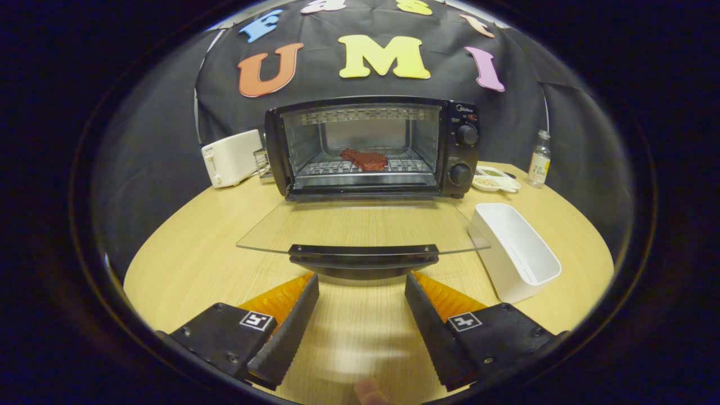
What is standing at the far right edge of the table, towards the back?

A clear bottle with a label

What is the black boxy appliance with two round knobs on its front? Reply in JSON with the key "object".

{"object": "toaster oven"}

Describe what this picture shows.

A two-jawed gripper faces an open black toaster oven with a reddish-brown item inside, on a light wooden table with a white container and other items, in front of a black cloth hung with colourful letters.

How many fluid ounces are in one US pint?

16 fluid ounces

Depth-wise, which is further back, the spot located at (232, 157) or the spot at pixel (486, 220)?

The spot located at (232, 157) is further away.

